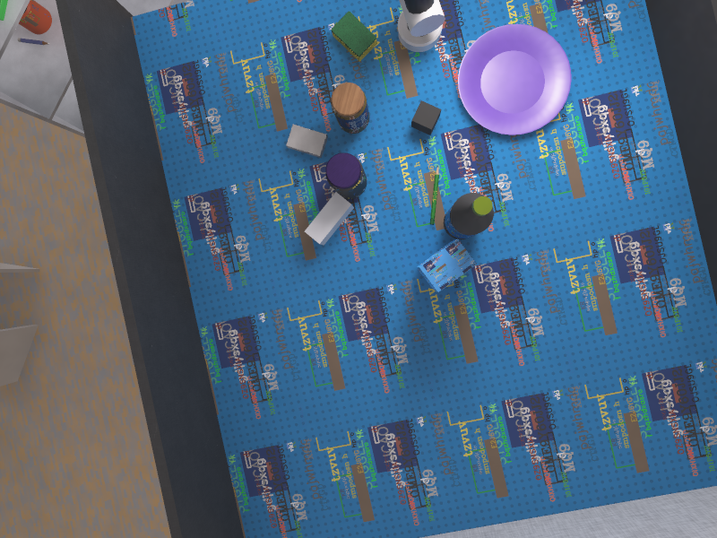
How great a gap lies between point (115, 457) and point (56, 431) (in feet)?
0.952

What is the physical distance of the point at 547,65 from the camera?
1.066 m

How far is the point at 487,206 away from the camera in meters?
0.791

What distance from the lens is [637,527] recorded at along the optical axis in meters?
0.965

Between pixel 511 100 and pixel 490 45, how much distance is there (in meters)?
0.128

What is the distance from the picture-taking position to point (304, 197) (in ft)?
3.680

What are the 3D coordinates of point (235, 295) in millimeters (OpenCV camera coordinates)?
(-284, 61, 1137)

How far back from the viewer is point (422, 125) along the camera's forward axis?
41.37 inches

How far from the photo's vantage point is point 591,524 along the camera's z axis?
1.010m

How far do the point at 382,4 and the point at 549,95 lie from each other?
422 millimetres

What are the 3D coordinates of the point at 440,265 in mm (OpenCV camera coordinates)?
(156, -6, 936)

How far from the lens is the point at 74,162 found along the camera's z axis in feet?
7.114

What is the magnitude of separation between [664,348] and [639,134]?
0.460 metres

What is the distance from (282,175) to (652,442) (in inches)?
39.27

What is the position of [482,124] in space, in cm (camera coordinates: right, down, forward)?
(26.9, -31.3, 106.7)

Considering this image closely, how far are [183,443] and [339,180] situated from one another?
599mm

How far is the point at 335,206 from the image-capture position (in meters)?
1.057

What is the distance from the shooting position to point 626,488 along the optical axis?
3.485 ft
